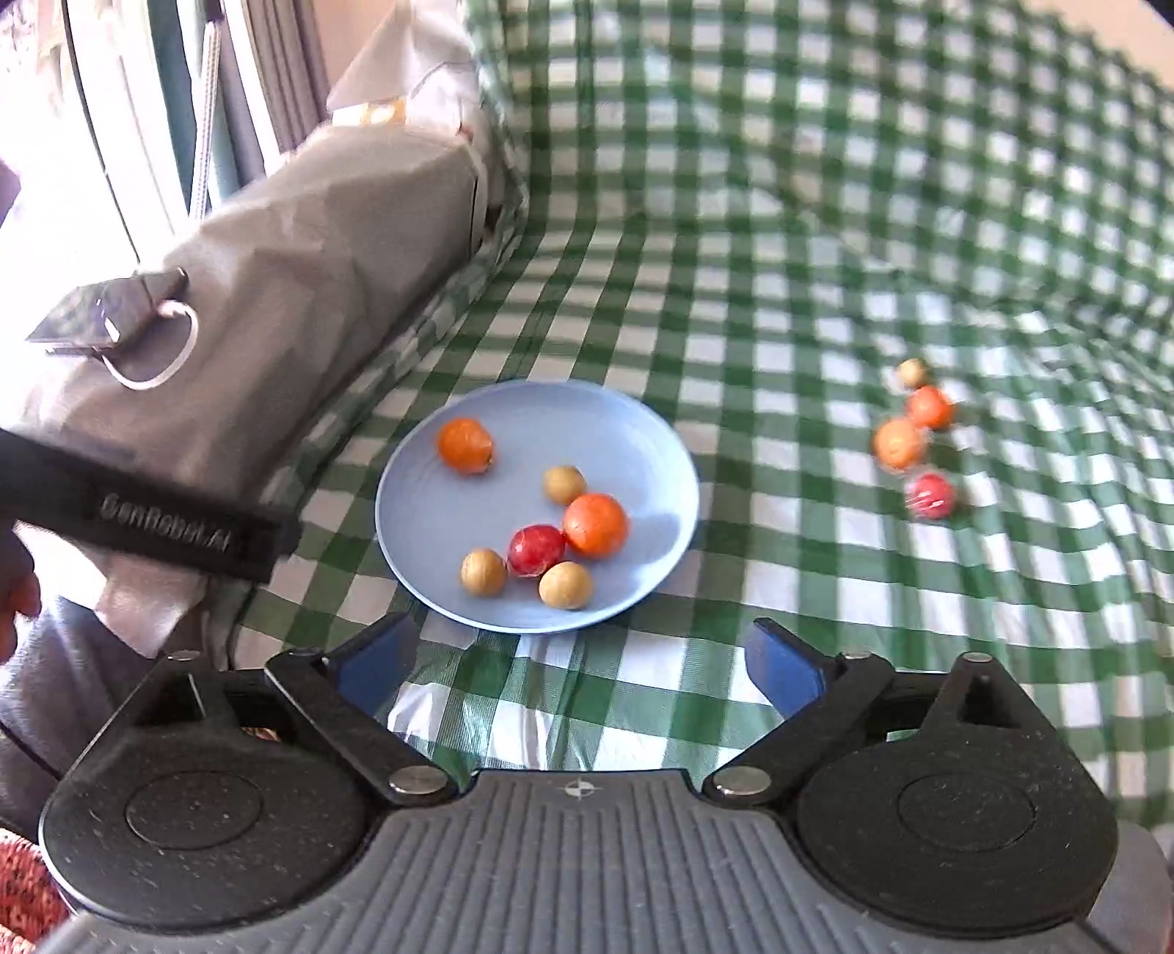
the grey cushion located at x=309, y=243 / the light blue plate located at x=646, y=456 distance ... 29.4 cm
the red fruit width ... 3.2 cm
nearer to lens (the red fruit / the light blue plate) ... The red fruit
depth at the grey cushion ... 34.0 cm
